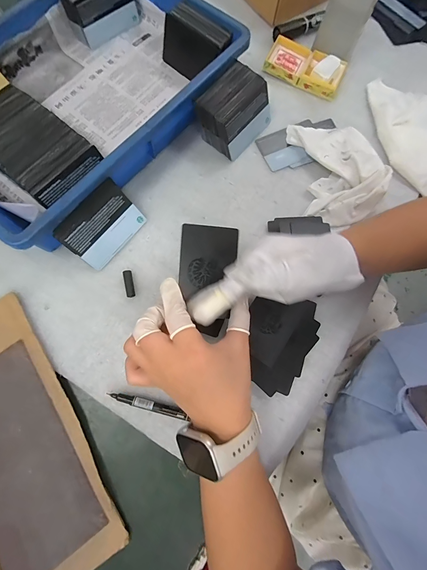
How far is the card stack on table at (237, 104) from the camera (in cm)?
35.2
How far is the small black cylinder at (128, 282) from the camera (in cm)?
31.3
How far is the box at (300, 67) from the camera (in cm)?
39.7
